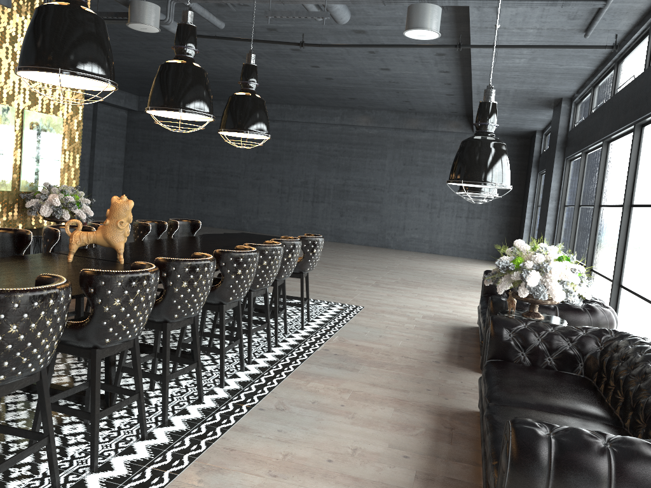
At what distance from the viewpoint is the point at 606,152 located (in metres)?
7.53

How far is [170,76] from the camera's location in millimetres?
4845

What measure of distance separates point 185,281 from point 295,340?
8.51 ft

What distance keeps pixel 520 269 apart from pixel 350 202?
45.4 feet

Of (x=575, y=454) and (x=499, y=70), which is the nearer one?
(x=575, y=454)

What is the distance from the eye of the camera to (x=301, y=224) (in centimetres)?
1882

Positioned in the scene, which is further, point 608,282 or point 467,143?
point 608,282

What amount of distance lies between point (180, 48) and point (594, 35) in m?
4.98

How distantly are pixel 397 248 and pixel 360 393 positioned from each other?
13564mm

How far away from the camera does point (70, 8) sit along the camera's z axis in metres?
3.48

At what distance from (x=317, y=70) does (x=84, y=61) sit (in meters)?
9.84

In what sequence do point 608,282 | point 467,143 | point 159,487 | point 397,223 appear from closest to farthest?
point 159,487
point 467,143
point 608,282
point 397,223

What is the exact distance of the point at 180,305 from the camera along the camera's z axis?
3.69 meters

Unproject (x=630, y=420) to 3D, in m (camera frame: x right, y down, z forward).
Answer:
(1.70, 1.02, 3.15)

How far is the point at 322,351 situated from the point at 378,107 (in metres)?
12.7

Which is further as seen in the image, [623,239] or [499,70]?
[499,70]

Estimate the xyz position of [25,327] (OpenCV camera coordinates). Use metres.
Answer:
(-1.25, 0.37, 2.35)

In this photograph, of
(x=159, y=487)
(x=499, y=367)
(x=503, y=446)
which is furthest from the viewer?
(x=499, y=367)

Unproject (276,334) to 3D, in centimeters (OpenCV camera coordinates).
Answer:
(-50, 99, 579)

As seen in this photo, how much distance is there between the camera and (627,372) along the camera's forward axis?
3.50 meters

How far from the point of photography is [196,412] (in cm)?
393

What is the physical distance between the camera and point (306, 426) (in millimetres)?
3890

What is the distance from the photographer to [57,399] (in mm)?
3260
